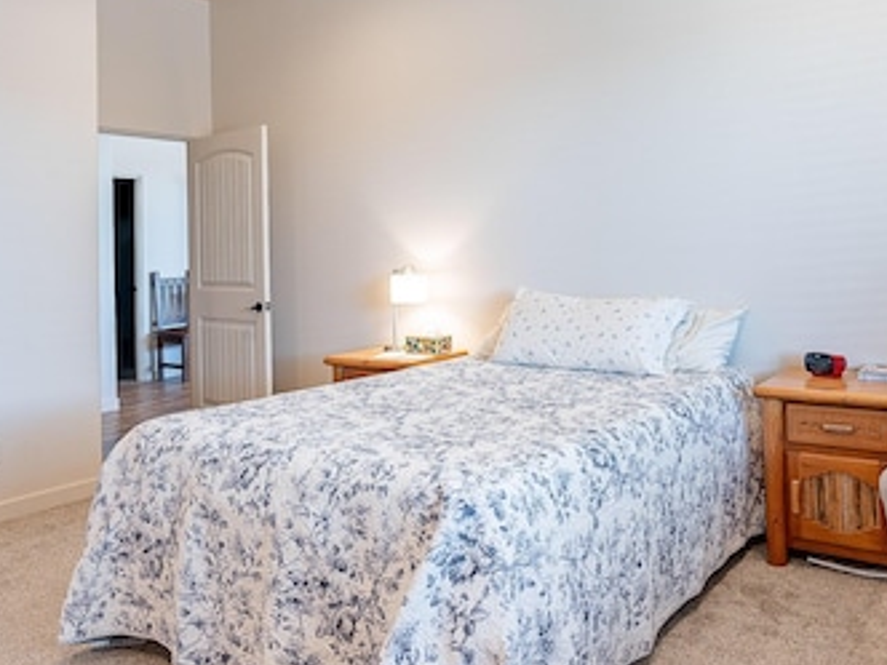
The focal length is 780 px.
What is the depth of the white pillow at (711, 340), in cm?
318.1
